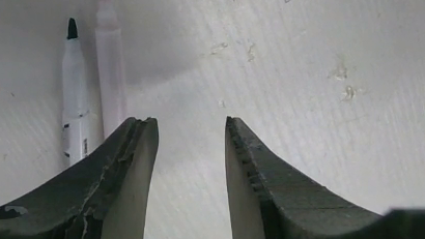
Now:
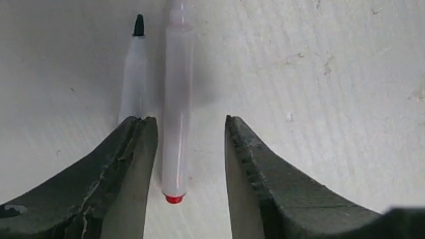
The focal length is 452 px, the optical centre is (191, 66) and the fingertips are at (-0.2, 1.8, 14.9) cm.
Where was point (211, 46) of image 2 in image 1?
[140, 42]
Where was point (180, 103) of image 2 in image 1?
[116, 98]
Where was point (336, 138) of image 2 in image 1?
[267, 119]
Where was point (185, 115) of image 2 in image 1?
[122, 109]
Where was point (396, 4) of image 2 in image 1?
out of view
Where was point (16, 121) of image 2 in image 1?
out of view
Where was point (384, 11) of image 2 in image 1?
out of view
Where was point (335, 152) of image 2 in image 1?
[268, 133]
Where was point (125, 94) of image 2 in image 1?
[66, 94]
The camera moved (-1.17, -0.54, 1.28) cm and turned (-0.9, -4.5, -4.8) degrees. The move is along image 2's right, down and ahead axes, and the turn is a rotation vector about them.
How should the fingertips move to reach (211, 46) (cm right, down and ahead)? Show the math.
Same point in image 1: (140, 42)
Lens distortion: small
With the camera's turn undone = (140, 42) rotated by (0.9, 4.5, 4.8) degrees = (178, 32)
Parallax in x = 178 - 211 = -33 px
Pixels from centre = 178 - 191 = -13 px
Depth = (focal length * move right - pixels from centre * move ahead) / parallax = (452 * (-1.17) - (-13) * 1.28) / (-33) = (-528.84 - (-16.64)) / (-33) = -512.2 / (-33) = 15.5 cm
Right of the camera = (x - centre x) * depth / focal length = (211 - 191) * 15.5 / 452 = 0.7 cm
Down from the camera = (y - centre y) * depth / focal length = (46 - 66) * 15.5 / 452 = -0.7 cm
From the fingertips = (right, down, depth) - fingertips = (0.7, -0.7, 15.5) - (-0.2, 1.8, 14.9) = (0.9, -2.5, 0.6) cm
If I closed now, would that point be between the fingertips? no
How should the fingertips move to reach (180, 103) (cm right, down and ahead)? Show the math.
Same point in image 1: (116, 98)
Lens distortion: small
With the camera's turn undone = (116, 98) rotated by (0.9, 4.5, 4.8) degrees = (150, 86)
Parallax in x = 150 - 180 = -30 px
Pixels from centre = 150 - 191 = -41 px
Depth = (focal length * move right - pixels from centre * move ahead) / parallax = (452 * (-1.17) - (-41) * 1.28) / (-30) = (-528.84 - (-52.48)) / (-30) = -476.36 / (-30) = 15.9 cm
Right of the camera = (x - centre x) * depth / focal length = (180 - 191) * 15.9 / 452 = -0.4 cm
Down from the camera = (y - centre y) * depth / focal length = (103 - 66) * 15.9 / 452 = 1.3 cm
From the fingertips = (right, down, depth) - fingertips = (-0.4, 1.3, 15.9) - (-0.2, 1.8, 14.9) = (-0.2, -0.5, 1.0) cm
If I closed now, would that point be between the fingertips? maybe
